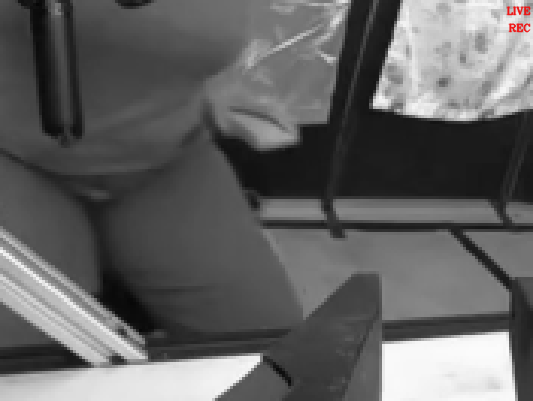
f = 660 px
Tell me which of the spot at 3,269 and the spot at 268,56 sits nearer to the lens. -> the spot at 3,269
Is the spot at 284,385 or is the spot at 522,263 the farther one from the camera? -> the spot at 522,263
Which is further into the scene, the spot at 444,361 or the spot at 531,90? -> the spot at 531,90
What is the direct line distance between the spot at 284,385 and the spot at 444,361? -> roughly 35 cm
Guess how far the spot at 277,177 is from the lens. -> roughly 220 cm
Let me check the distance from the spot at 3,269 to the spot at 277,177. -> roughly 190 cm
